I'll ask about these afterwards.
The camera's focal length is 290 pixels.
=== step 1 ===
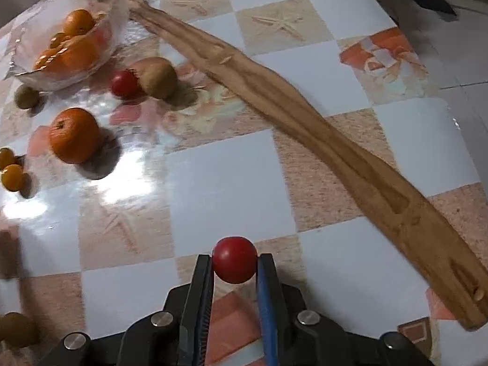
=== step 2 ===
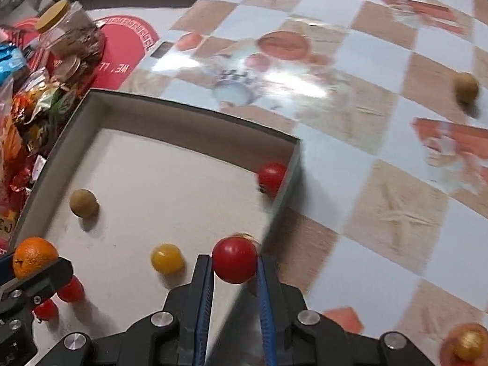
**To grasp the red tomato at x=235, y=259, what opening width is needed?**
19 mm

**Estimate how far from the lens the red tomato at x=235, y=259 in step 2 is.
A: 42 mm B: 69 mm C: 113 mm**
C

